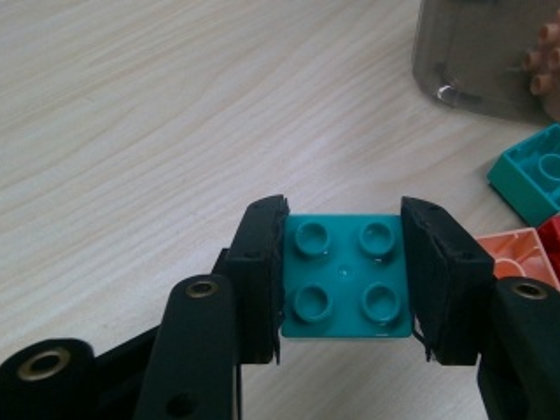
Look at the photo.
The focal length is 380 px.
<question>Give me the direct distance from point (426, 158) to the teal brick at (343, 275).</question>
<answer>109 mm or so.</answer>
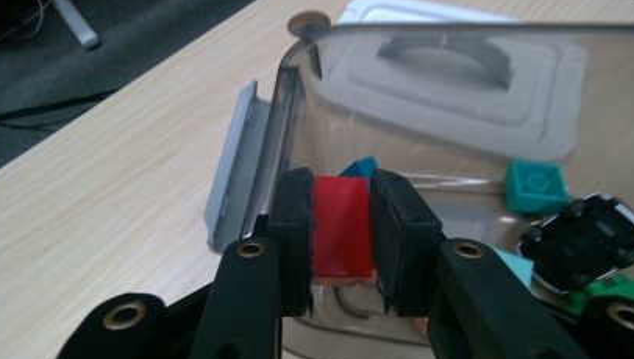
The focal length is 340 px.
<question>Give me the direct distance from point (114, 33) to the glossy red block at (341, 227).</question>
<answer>1695 mm or so.</answer>
